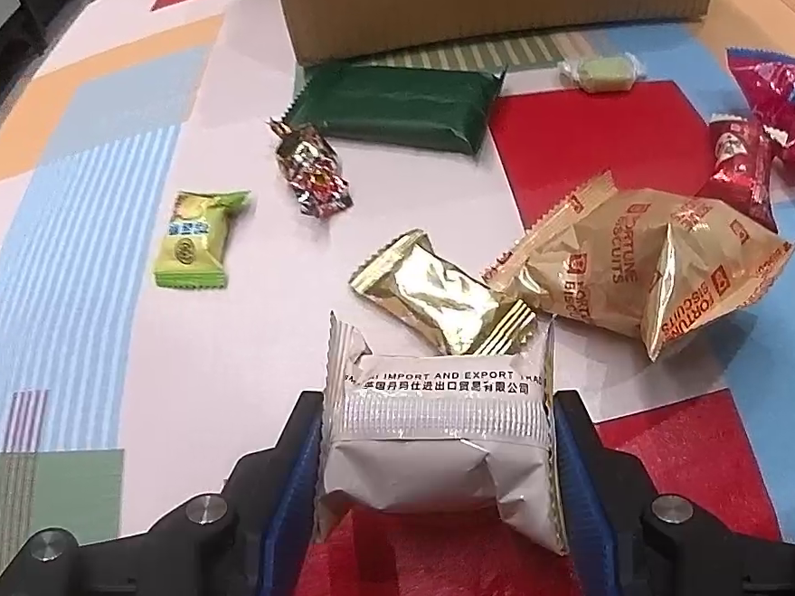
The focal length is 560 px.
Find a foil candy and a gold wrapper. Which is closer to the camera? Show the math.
Foil candy: at (314, 169), depth ≈ 20.1 cm
Gold wrapper: at (436, 296), depth ≈ 16.5 cm
Comparison: 16.5 < 20.1
Answer: gold wrapper
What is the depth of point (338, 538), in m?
0.134
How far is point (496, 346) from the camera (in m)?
0.158
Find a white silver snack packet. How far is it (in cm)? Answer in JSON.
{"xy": [440, 445], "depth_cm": 9.7}
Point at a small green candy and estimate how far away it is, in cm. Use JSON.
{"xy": [192, 241], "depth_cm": 18.8}
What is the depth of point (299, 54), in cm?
25.3
